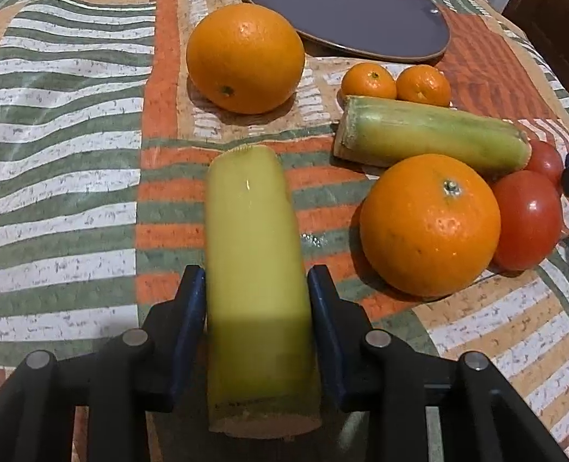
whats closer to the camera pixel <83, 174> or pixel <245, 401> pixel <245, 401>
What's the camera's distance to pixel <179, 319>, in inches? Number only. 3.5
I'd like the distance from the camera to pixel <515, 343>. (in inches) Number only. 4.7
